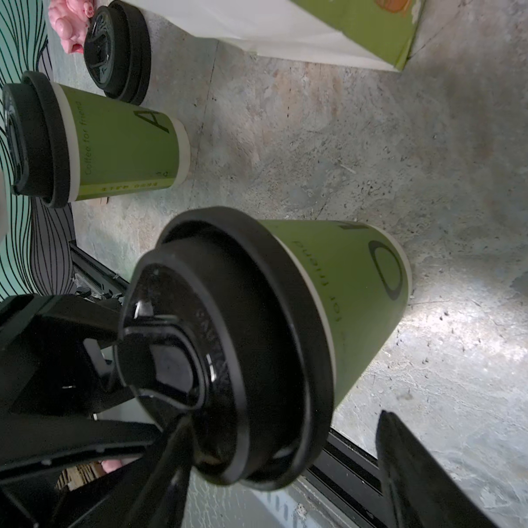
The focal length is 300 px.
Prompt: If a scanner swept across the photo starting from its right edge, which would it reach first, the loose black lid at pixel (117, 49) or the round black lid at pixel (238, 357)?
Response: the round black lid

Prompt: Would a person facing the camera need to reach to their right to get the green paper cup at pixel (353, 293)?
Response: no

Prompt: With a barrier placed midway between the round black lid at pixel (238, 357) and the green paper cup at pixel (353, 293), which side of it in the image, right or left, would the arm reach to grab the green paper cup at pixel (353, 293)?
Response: right

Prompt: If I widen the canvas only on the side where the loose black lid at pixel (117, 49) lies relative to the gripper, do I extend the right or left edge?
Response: left

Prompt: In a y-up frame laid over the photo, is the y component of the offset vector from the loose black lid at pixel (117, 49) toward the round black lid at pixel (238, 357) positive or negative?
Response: negative

